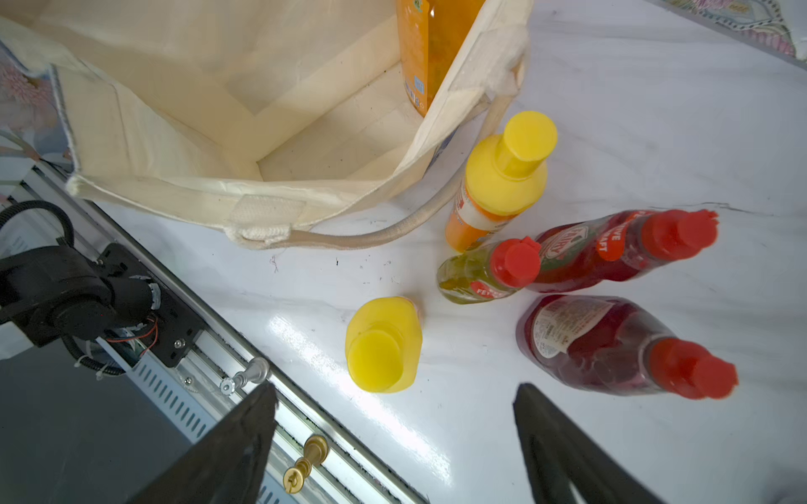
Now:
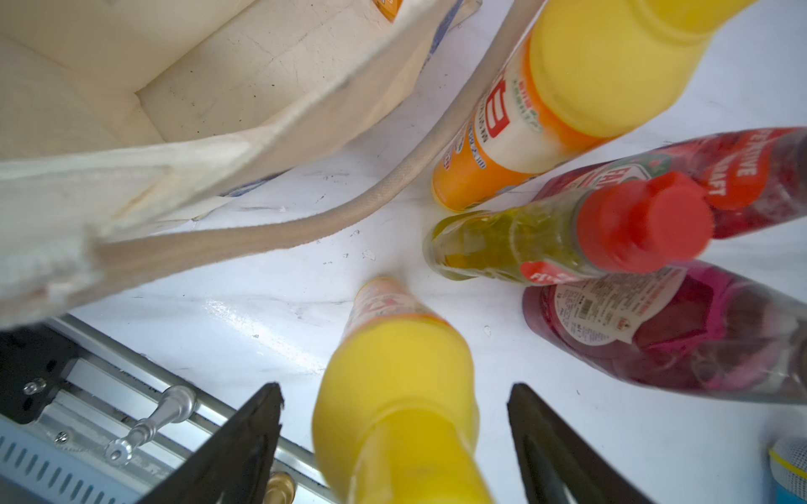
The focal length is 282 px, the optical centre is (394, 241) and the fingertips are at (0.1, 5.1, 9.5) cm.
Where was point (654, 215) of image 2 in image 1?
[507, 257]
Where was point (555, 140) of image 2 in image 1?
[483, 215]
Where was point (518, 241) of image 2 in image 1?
[468, 270]
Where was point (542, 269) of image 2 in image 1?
[482, 287]
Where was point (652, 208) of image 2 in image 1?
[506, 254]
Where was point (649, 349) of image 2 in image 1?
[574, 356]
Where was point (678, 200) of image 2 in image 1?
[520, 251]
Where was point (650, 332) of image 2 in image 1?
[577, 345]
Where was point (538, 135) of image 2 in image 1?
[476, 211]
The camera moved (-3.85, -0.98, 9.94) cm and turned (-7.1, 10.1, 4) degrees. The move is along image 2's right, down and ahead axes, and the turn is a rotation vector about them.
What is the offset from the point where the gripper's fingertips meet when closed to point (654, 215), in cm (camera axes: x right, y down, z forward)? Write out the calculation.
In image 1: (507, 257)
Lens distortion: small
With the camera's turn undone = (507, 257) rotated by (7.1, -10.1, -4) degrees = (452, 216)
Disparity in x = 452 − 654 = -202 px
Pixels from centre = 452 − 394 = 58 px
Depth = (focal length × move right − pixels from centre × move ahead) / disparity = (282 × (-3.85) − 58 × 9.94) / (-202) = (-1085.7 − 576.52) / (-202) = -1662.22 / (-202) = 8.2 cm
Right of the camera = (x − centre x) × depth / focal length = (654 − 394) × 8.2 / 282 = 7.6 cm
Down from the camera = (y − centre y) × depth / focal length = (215 − 241) × 8.2 / 282 = -0.8 cm
From the fingertips = (right, down, depth) − fingertips = (7.6, -0.8, 8.2) − (0.1, 5.1, 9.5) = (7.5, -5.9, -1.3) cm
Between the fingers? no
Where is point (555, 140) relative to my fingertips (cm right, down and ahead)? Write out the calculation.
In image 1: (483, 215)
Lens distortion: small
With the camera's turn undone = (483, 215) rotated by (7.1, -10.1, -4) degrees = (429, 176)
Disparity in x = 429 − 555 = -126 px
Pixels from centre = 429 − 394 = 35 px
Depth = (focal length × move right − pixels from centre × move ahead) / disparity = (282 × (-3.85) − 35 × 9.94) / (-126) = (-1085.7 − 347.9) / (-126) = -1433.6 / (-126) = 11.4 cm
Right of the camera ≈ 6.6 cm
Down from the camera ≈ -3.8 cm
From the fingertips = (right, down, depth) − fingertips = (6.6, -3.8, 11.4) − (0.1, 5.1, 9.5) = (6.5, -8.9, 1.9) cm
Between the fingers? no
